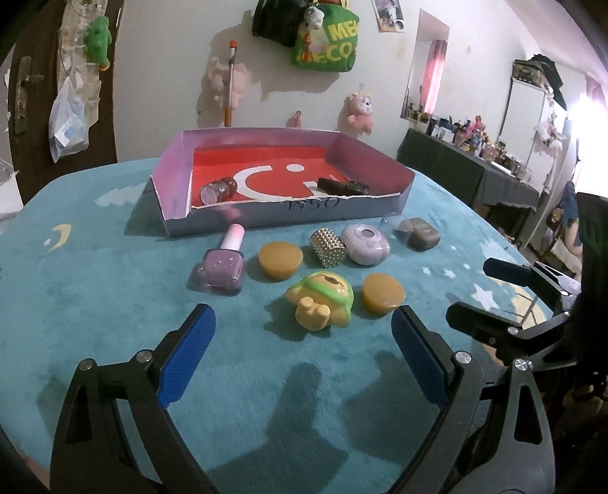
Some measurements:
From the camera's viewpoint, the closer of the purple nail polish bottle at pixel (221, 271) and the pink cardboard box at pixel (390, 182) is the purple nail polish bottle.
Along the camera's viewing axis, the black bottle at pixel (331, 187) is 337 mm out.
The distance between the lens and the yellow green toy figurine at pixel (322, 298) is 148 mm.
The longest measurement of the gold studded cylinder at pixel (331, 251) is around 38 mm.
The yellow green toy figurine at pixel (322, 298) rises 34 mm from the bed.
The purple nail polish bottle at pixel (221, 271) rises 19 mm from the bed.
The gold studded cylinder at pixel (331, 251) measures 26 mm across.
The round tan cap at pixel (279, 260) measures 37 mm across.
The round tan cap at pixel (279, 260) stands 16 mm high.
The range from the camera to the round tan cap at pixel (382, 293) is 178 mm.
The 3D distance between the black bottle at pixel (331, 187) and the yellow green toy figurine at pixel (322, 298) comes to 225 mm.
